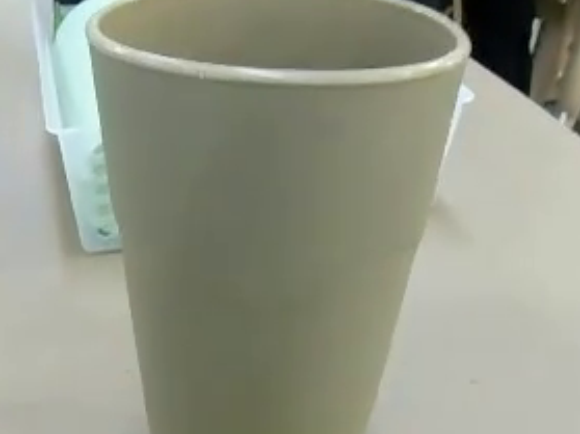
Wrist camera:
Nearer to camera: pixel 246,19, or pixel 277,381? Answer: pixel 277,381
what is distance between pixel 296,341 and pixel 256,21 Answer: 9.2cm
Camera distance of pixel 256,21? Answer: 20.9cm
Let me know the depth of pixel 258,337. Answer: 17.1cm
